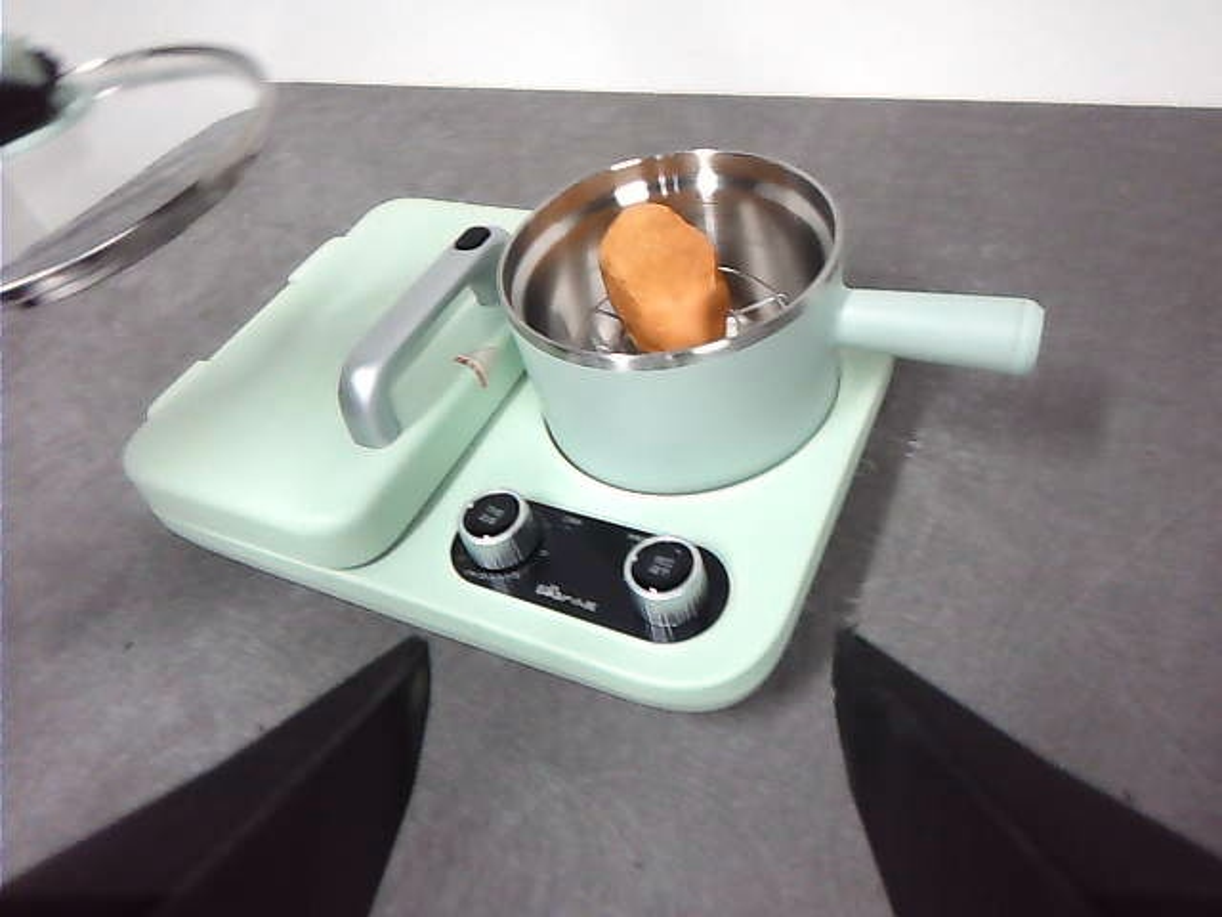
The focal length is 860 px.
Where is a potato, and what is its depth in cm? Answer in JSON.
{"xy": [659, 276], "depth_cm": 38.6}
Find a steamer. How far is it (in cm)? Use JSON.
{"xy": [678, 354], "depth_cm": 33.9}
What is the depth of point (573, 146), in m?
0.76
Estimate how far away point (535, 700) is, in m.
0.41
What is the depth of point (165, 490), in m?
0.43
